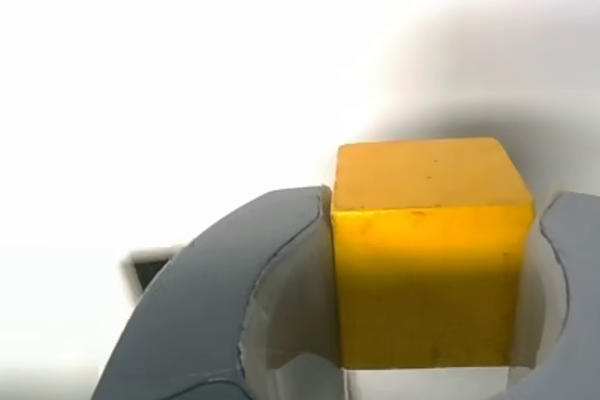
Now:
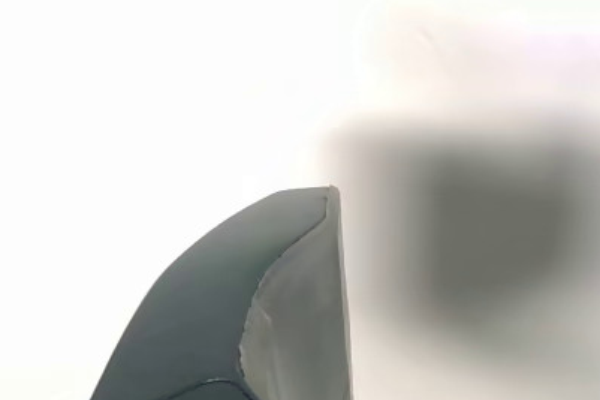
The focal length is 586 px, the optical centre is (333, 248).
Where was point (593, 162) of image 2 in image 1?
out of view
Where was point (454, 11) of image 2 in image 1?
out of view
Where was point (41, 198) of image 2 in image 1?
out of view
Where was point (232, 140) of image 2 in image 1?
out of view
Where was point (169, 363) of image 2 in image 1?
on the gripper
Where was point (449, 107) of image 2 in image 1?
out of view
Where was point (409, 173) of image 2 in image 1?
out of view
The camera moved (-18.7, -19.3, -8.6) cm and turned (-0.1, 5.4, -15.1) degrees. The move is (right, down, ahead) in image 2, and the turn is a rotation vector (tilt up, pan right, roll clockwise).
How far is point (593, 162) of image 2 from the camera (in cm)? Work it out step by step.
Same point in image 1: out of view, so can't triangulate
Depth ≈ 24.3 cm
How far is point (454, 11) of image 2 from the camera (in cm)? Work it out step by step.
Same point in image 1: out of view, so can't triangulate
Depth ≈ 22.2 cm
